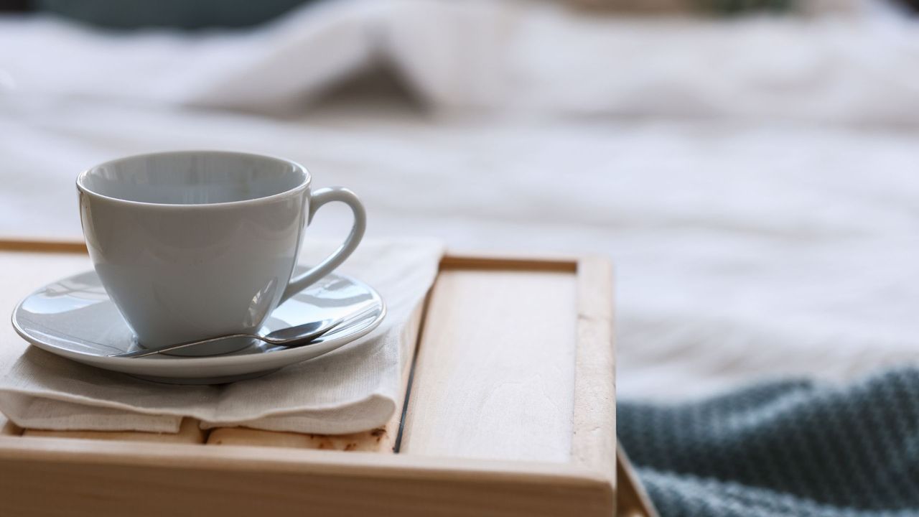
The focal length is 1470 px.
> The cup rim seen at (196, 206) — real length (cm)? Round it. Return JSON.
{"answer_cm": 9}
> What is the length of the white saucer seen at (107, 333) at its widest or tallest, whichever is longer (cm)? Round it. Return JSON.
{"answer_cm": 15}
> Estimate the physical length of the cup and saucer set seen at (200, 272) from the picture. Answer in cm. Round it. Return JSON.
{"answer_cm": 14}
